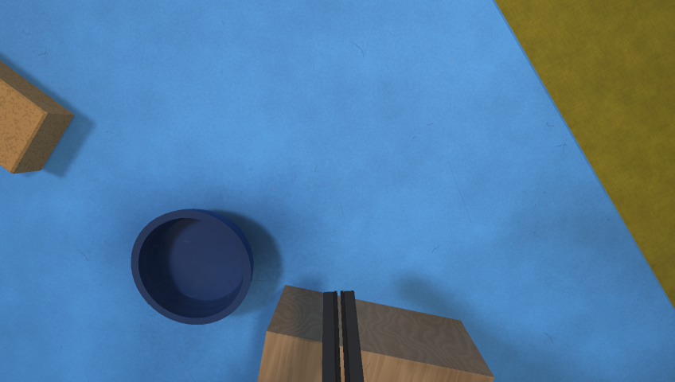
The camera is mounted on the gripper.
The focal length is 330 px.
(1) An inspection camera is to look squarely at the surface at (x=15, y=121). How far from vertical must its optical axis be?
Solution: Approximately 0 degrees.
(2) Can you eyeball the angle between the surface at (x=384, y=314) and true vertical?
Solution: Approximately 0 degrees.
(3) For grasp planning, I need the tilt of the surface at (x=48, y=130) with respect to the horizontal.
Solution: Approximately 90 degrees.
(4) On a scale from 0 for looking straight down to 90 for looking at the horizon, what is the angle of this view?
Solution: Approximately 11 degrees.
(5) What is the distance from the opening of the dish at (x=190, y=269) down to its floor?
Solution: Approximately 1.2 centimeters.
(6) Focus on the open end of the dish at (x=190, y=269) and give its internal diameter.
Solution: Approximately 4.7 centimeters.
